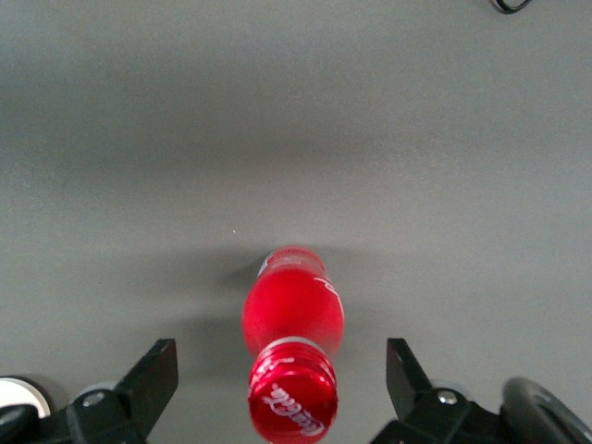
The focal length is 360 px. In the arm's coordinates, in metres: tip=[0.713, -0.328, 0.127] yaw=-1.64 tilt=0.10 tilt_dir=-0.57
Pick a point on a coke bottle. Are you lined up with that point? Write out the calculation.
Coke bottle: at (291, 328)
Spot straight below the gripper: (278, 344)
Offset right in the picture ≈ 0.006 m
Offset up in the picture ≈ 0.009 m
Picture right, in the arm's axes = (cos(yaw), sin(yaw)) = (cos(-1.64), sin(-1.64)) = (-0.069, -0.998)
Picture up, in the arm's axes = (-sin(yaw), cos(yaw)) = (0.998, -0.069)
Move = offset right · picture right + offset up · picture up = 0.006 · (-0.069, -0.998) + 0.009 · (0.998, -0.069) = (0.009, -0.007) m
New position = tip + move = (0.713, -0.328) + (0.009, -0.007) = (0.722, -0.335) m
Length of the move = √(0.009² + (-0.007)²) = 0.011 m
Lined up (within 0.02 m)? 0.011 < 0.02, so yes
